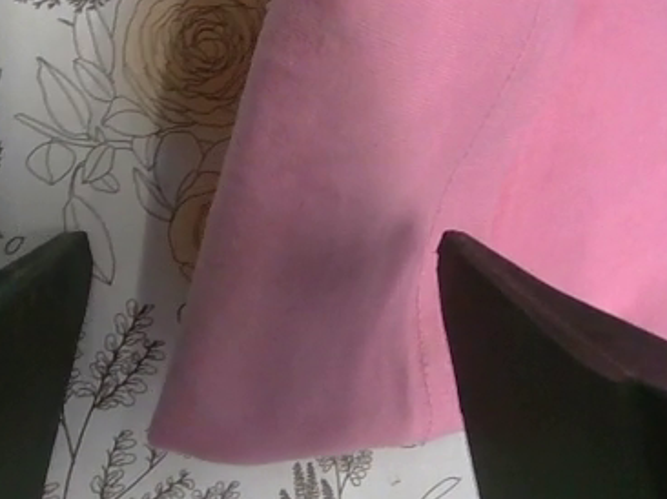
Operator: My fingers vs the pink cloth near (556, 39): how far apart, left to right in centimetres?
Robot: right by 7.4
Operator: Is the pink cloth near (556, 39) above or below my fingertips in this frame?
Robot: Above.
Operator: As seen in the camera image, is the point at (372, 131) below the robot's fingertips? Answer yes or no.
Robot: No.
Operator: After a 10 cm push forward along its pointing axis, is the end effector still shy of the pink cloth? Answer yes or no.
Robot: No.
